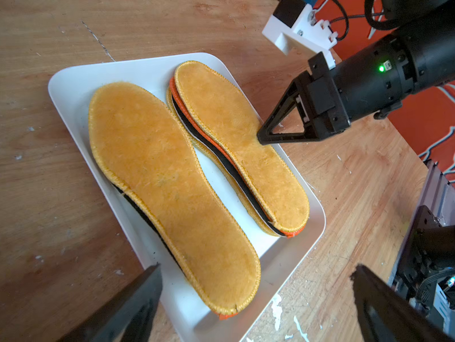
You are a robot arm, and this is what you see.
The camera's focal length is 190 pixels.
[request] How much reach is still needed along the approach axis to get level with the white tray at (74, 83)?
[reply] I'd say 0.132 meters.
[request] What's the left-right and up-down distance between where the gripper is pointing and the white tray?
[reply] You'd go 0.171 meters to the left and 0.071 meters up.
